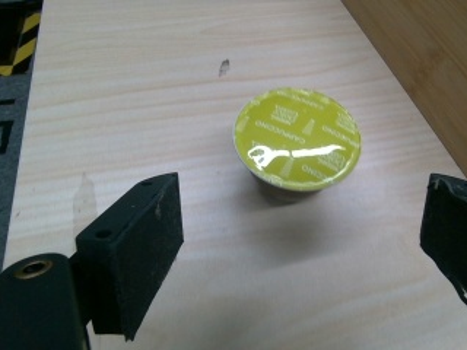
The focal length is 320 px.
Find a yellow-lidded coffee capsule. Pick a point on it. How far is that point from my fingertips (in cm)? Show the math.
Where the fingertips would meet: at (302, 196), depth ≈ 11.4 cm
Yellow-lidded coffee capsule: at (296, 139), depth ≈ 12.1 cm
Ahead = object depth − fingertip depth = 12.1 − 11.4 = 0.7 cm
Right of the fingertips ≈ -0.2 cm
Down from the fingertips ≈ -2.1 cm
Distance = √(ahead² + right² + down²) = √(0.7² + (-0.2)² + (-2.1)²) = 2.2 cm
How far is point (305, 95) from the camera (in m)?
0.132
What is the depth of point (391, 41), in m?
0.209
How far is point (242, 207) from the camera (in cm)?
15.1
